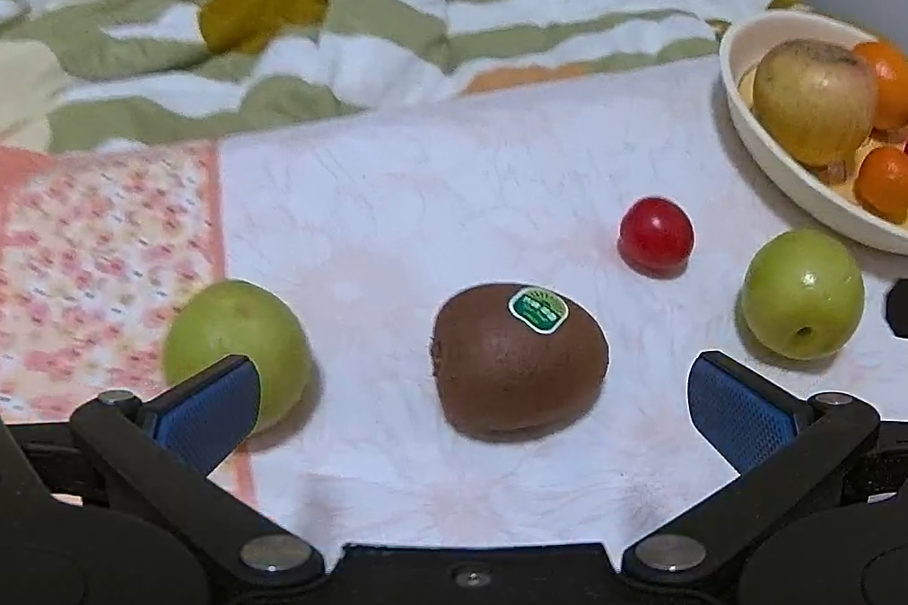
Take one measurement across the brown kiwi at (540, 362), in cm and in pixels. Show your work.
Real size ≈ 6.1 cm
Endpoints: (432, 362), (608, 362)
Size in the image = 608 - 432 = 176 px
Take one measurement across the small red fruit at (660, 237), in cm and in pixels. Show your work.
Real size ≈ 3.4 cm
Endpoints: (617, 237), (694, 237)
Size in the image = 694 - 617 = 77 px
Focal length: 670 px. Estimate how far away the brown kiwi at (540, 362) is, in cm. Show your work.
Distance = focal length · real size / size in the image = 670 · 6.1 / 176 = 23.2 cm
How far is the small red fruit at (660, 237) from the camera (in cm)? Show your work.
Distance = focal length · real size / size in the image = 670 · 3.4 / 77 = 29.6 cm
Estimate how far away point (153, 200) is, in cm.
28.1
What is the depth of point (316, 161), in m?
0.308
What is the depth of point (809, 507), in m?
0.072
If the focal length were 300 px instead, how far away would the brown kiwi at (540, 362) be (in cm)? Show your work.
Distance = focal length · real size / size in the image = 300 · 6.1 / 176 = 10.4 cm
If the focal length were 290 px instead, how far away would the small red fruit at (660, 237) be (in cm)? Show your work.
Distance = focal length · real size / size in the image = 290 · 3.4 / 77 = 12.8 cm
